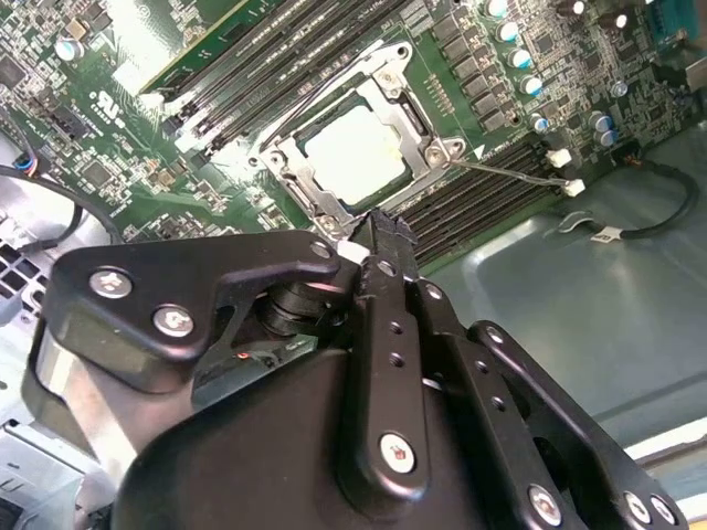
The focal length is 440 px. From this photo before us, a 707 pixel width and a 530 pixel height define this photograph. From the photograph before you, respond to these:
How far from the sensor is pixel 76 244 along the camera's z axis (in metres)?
0.27

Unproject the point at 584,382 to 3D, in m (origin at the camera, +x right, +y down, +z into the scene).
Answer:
(0.093, 0.047, 0.173)

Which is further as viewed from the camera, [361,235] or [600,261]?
[600,261]

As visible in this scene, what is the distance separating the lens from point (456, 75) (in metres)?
0.21

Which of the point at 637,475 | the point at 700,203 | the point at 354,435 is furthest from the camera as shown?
the point at 700,203

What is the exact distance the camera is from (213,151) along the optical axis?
0.23 meters

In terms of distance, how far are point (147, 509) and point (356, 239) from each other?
11.8cm

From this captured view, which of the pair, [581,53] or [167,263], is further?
[581,53]

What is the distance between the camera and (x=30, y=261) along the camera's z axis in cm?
27.0

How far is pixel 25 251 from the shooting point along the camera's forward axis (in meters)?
0.26

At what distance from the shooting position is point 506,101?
220mm

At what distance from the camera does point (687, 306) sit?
0.17 meters

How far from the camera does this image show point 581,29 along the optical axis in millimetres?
205

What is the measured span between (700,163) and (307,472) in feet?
0.77

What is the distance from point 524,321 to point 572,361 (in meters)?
0.03

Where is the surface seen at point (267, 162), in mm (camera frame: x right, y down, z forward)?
(-44, -53, 231)

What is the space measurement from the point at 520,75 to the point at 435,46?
0.04 m
